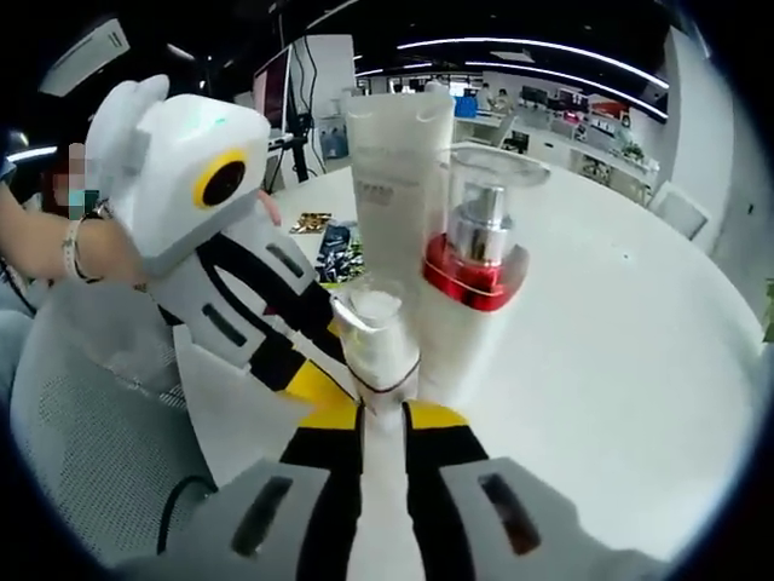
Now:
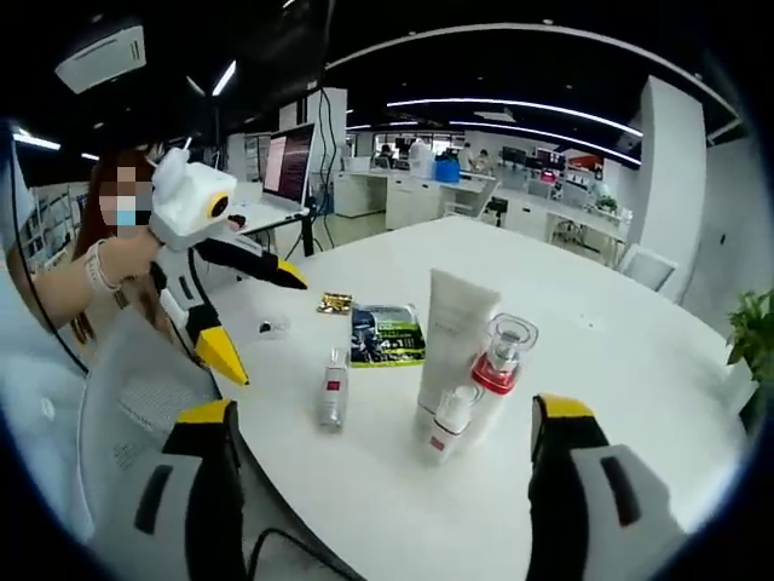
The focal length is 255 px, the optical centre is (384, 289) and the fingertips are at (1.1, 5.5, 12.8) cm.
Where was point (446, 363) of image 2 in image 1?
[378, 257]
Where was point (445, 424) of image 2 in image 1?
[364, 375]
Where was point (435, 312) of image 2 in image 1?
[358, 164]
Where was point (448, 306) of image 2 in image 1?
[373, 148]
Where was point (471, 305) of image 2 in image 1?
[409, 138]
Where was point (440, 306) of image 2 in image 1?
[362, 150]
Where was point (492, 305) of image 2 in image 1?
[444, 128]
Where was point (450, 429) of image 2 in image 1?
[372, 383]
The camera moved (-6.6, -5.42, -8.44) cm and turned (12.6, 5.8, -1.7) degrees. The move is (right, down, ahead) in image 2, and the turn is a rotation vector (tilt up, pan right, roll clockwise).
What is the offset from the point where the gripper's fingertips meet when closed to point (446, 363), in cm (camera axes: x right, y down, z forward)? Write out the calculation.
In image 1: (378, 257)
Lens distortion: small
Without the rotation = (378, 257) rotated by (-12.6, -5.8, 1.7) degrees = (352, 313)
Shift in x = 352 - 446 = -94 px
Pixels from centre = 352 - 384 = -32 px
Depth = (focal length × move right - pixels from centre × move ahead) / shift = (255 × (-6.6) - (-32) × (-8.44)) / (-94) = (-1683 - 270.08) / (-94) = -1953.08 / (-94) = 20.8 cm
Right of the camera ≈ 5.3 cm
Down from the camera ≈ 6.4 cm
From the fingertips = (right, down, depth) - fingertips = (5.3, 6.4, 20.8) - (1.1, 5.5, 12.8) = (4.2, 0.9, 8.0) cm
If I closed now, would that point be between the fingertips? no
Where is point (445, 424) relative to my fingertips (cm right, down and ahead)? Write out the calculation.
In image 1: (364, 375)
Lens distortion: too large to triangulate
Depth ≈ 18.6 cm
Right of the camera ≈ 5.1 cm
Down from the camera ≈ 11.2 cm
From the fingertips = (right, down, depth) - fingertips = (5.1, 11.2, 18.6) - (1.1, 5.5, 12.8) = (4.0, 5.7, 5.8) cm
If I closed now, would that point be between the fingertips? no
